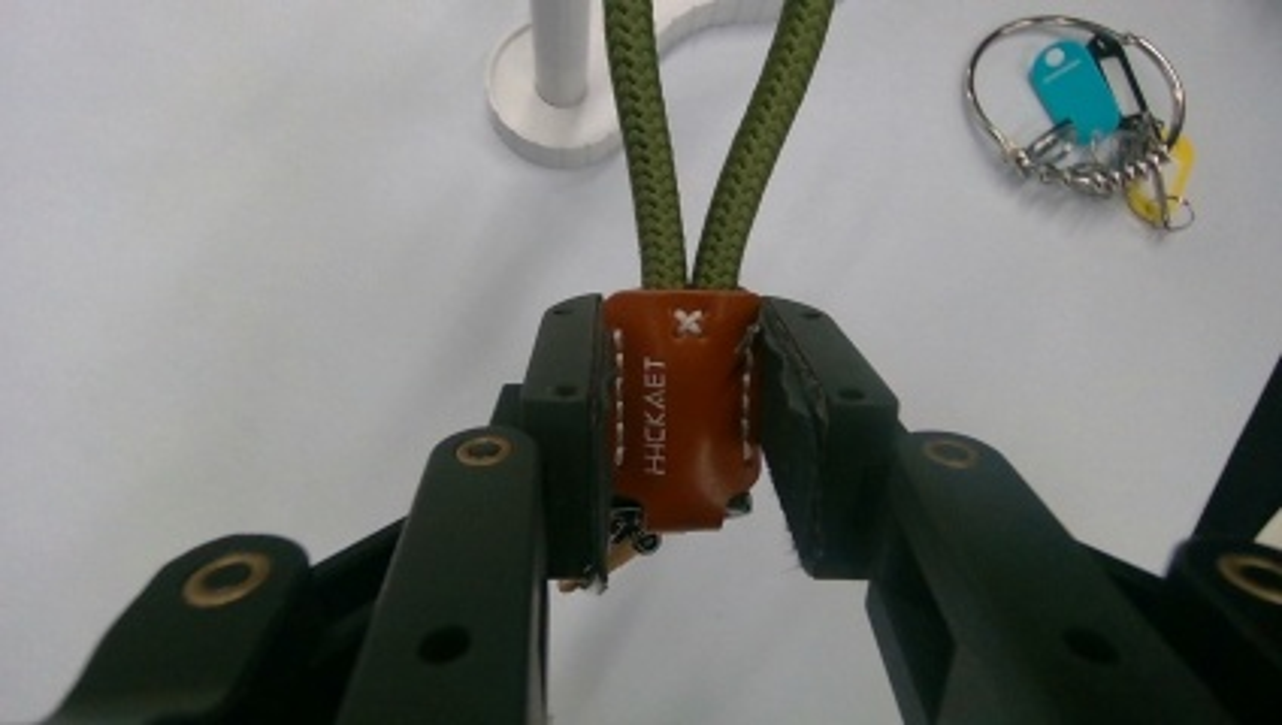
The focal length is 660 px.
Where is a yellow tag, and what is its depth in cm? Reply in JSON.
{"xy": [1159, 203], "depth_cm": 28.0}
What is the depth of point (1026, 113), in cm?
29.2
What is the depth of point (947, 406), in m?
0.26
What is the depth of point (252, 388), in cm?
23.2
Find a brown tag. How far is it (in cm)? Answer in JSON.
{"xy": [681, 330], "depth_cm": 9.6}
